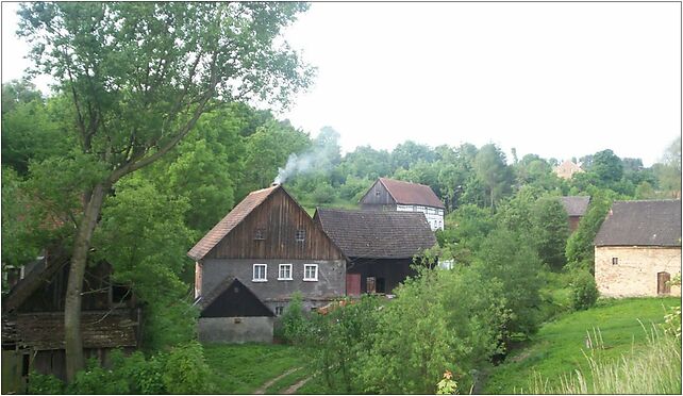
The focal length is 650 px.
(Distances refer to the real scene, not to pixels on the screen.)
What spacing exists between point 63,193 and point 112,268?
3596mm

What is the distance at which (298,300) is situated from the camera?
27.1m

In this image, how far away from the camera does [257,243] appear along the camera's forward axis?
29.1 metres

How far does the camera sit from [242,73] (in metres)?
16.9

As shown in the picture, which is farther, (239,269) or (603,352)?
(239,269)

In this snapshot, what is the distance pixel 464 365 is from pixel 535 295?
35.7 ft

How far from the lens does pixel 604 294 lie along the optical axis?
121 feet

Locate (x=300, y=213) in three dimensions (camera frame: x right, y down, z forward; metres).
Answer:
(-1.89, 0.71, 29.94)

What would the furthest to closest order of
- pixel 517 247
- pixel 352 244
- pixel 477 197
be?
1. pixel 477 197
2. pixel 352 244
3. pixel 517 247

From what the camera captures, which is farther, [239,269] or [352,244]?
[352,244]

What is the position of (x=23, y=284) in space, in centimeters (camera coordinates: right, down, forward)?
(-849, 232, 1738)

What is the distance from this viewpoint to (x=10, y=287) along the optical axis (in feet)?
57.1

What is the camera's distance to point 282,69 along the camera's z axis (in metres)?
17.1

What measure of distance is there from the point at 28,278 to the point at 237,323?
922 centimetres

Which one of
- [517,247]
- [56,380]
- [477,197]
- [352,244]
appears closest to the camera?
[56,380]

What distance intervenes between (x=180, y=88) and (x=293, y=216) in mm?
13893

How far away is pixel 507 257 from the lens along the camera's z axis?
84.5 ft

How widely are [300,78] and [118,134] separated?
194 inches

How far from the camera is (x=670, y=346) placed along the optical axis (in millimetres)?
8477

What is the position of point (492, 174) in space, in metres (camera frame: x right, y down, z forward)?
(17.21, -2.74, 74.25)

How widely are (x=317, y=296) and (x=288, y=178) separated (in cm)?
2816

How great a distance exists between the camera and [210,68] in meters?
16.7
